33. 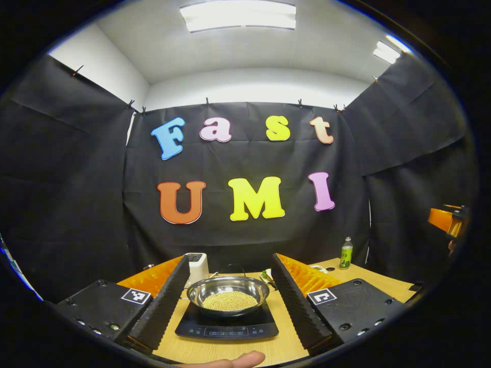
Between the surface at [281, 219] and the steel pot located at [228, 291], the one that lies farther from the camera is the surface at [281, 219].
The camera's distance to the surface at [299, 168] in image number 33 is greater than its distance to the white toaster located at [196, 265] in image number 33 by fifty-eight centimetres.
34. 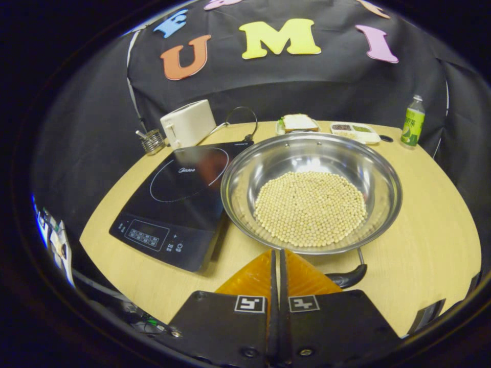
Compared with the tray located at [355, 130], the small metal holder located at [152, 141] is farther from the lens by eighteen centimetres.
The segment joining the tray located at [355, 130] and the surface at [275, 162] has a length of thirty-seven centimetres.
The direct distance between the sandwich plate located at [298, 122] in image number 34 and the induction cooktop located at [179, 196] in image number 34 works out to forty-seven centimetres.
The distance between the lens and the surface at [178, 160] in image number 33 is one hundred eleven centimetres.
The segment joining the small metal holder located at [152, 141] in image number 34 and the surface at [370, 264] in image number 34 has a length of eighty-three centimetres.
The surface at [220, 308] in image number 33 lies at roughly thirty-nine centimetres from the camera.
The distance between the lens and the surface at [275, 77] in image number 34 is sixty-two centimetres.
